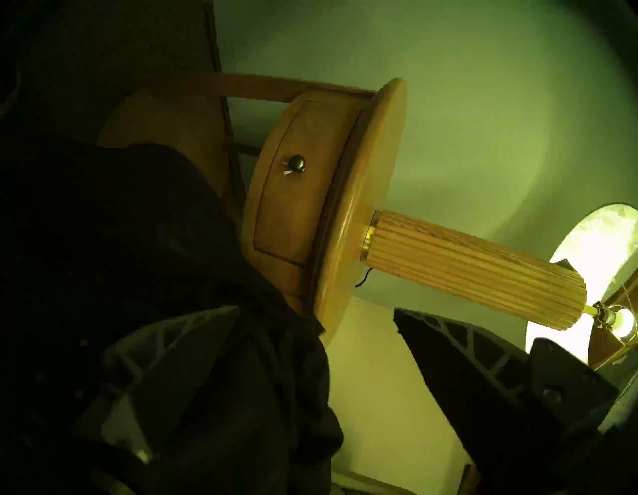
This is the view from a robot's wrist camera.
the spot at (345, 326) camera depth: 119.8 centimeters
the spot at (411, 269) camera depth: 43.0 centimeters
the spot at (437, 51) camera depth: 48.0 centimeters
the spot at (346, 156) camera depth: 24.8 centimeters
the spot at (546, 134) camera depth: 48.2 centimeters
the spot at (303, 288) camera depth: 28.9 centimeters
